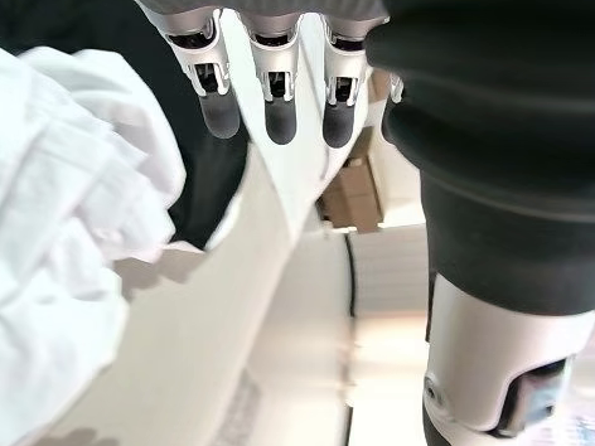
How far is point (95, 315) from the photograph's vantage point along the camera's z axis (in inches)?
13.50

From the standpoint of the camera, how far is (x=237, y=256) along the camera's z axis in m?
0.53

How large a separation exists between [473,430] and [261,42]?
5.24 inches

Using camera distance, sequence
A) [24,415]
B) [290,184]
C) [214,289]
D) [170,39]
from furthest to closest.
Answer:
[290,184] > [214,289] > [24,415] > [170,39]

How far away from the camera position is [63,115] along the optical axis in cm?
27.9

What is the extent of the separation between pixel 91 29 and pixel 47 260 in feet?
0.58

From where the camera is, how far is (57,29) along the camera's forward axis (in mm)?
288

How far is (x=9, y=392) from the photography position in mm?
294

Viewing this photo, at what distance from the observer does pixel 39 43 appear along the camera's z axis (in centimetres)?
28.4

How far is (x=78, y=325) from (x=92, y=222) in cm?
9.1

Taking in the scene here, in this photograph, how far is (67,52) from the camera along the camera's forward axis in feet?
0.95

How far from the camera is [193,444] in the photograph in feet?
1.51

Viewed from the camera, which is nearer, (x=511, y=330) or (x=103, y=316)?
(x=511, y=330)

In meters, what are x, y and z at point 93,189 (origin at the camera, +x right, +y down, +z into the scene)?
(-0.150, -0.025, 0.295)

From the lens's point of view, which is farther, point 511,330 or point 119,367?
point 119,367

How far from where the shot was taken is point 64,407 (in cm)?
32.5

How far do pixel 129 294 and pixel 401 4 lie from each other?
369 millimetres

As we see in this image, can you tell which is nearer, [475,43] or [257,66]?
[475,43]

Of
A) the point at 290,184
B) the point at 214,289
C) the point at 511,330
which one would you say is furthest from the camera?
the point at 290,184

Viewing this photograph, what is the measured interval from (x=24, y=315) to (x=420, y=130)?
0.33 m

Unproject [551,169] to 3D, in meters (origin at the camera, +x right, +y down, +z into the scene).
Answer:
(0.037, -0.008, 0.056)

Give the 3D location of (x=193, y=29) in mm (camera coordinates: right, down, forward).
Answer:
(-27, -51, 105)

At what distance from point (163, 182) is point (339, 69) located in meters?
0.21
